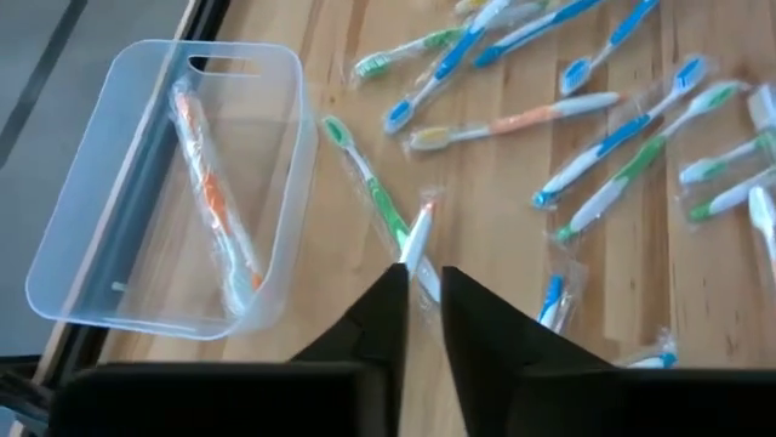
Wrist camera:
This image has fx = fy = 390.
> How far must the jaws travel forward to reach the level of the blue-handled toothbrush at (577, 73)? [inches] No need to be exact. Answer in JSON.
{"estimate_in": 10}
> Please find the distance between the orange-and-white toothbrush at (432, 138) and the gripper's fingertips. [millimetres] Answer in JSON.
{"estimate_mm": 235}
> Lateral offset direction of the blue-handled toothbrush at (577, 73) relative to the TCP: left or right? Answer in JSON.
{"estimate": "right"}
